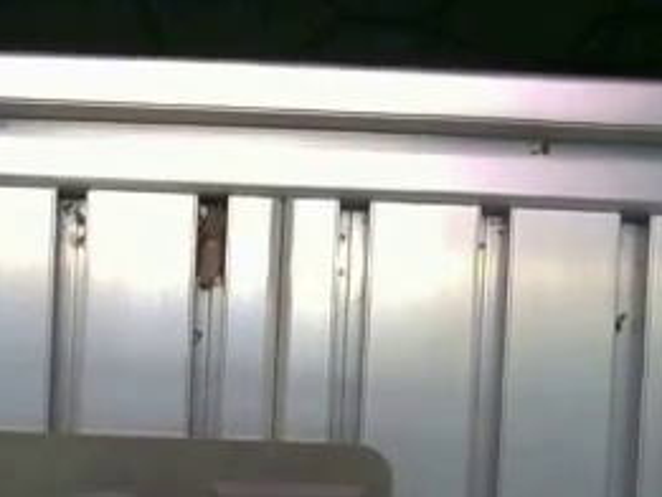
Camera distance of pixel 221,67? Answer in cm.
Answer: 29.1 centimetres
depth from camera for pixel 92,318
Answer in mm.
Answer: 281 millimetres
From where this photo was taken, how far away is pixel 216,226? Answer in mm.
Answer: 291 millimetres
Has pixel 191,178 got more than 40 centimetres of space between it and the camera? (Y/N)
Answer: N
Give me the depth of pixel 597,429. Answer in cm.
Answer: 28.8 centimetres
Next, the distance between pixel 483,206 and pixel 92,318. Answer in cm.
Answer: 11.5 centimetres
